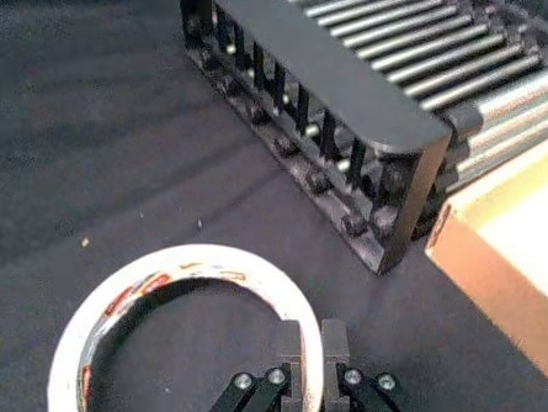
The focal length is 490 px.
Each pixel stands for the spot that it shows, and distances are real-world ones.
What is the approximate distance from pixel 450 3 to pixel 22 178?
0.34 m

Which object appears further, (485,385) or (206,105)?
(206,105)

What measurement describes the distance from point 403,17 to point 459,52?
63 millimetres

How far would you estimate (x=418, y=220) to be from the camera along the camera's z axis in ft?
0.74

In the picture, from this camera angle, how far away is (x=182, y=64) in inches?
13.33

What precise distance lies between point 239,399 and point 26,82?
0.27 metres

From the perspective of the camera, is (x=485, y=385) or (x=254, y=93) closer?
(x=485, y=385)

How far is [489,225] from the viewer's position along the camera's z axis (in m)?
0.25

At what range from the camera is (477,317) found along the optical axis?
8.50 inches

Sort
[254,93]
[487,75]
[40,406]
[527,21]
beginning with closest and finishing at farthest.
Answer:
[40,406] < [254,93] < [487,75] < [527,21]

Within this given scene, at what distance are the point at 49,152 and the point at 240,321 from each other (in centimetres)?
15.4

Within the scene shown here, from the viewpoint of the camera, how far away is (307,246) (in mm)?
240

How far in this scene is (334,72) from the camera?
18.6 centimetres

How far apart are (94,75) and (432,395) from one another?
281 millimetres

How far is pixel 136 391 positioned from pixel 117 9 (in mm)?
309

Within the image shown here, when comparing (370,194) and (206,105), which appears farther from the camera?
(206,105)

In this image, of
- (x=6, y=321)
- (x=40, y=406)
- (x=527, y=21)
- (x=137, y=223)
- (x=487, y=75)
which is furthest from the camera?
(x=527, y=21)

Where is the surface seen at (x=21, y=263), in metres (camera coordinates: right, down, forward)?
(-0.118, 0.027, 0.231)

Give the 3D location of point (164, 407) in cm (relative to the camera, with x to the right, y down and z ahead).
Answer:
(-4.2, 7.7, 19.0)

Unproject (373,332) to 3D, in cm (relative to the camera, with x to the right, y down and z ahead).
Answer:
(4.3, 5.5, 21.1)

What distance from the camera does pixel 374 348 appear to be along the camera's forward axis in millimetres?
206

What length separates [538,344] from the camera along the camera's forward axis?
19.5 centimetres

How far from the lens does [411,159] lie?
17.0 cm
